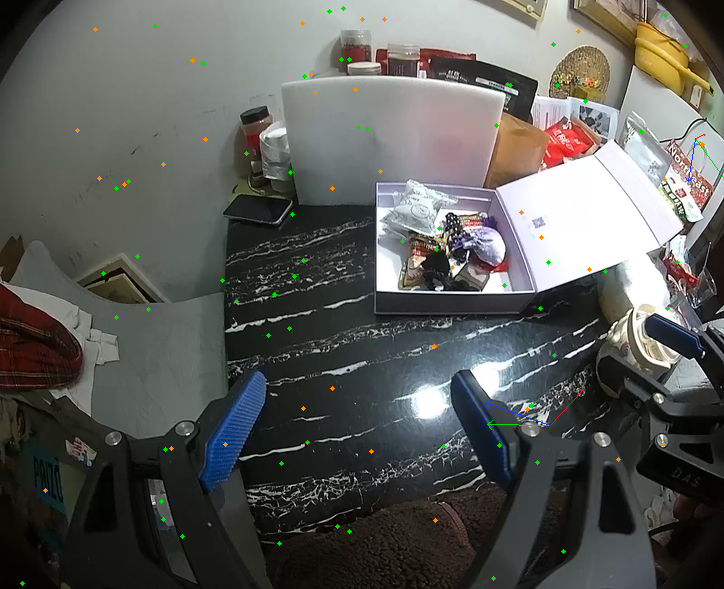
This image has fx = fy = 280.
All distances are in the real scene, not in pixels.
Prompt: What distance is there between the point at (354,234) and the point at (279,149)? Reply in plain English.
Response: The real-world distance between the point at (354,234) and the point at (279,149) is approximately 21 centimeters.

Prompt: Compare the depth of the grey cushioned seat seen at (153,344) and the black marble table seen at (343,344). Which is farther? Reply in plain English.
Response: Measured from the camera, the farther of the grey cushioned seat seen at (153,344) and the black marble table seen at (343,344) is the grey cushioned seat.

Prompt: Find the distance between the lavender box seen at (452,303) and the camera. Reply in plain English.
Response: The depth at the lavender box seen at (452,303) is 36 centimeters.

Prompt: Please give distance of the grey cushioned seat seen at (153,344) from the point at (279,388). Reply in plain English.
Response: The direct distance between the grey cushioned seat seen at (153,344) and the point at (279,388) works out to 60 centimeters.

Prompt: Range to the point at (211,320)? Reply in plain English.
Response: The camera is separated from the point at (211,320) by 72 centimeters.

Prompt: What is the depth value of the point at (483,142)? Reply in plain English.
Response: The point at (483,142) sits 37 centimeters from the camera.

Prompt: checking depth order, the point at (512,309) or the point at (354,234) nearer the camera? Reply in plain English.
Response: Depth-wise, of the point at (512,309) and the point at (354,234), the nearer is the point at (512,309).

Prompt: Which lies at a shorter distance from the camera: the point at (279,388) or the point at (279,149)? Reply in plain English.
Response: Of the point at (279,388) and the point at (279,149), the lower depth value goes to the point at (279,388).

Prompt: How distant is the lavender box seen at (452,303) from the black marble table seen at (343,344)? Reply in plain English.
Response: Measured in 3D, the distance from the black marble table seen at (343,344) to the lavender box seen at (452,303) is 16 centimeters.

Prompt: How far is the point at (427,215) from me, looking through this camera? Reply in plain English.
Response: The depth at the point at (427,215) is 37 centimeters.

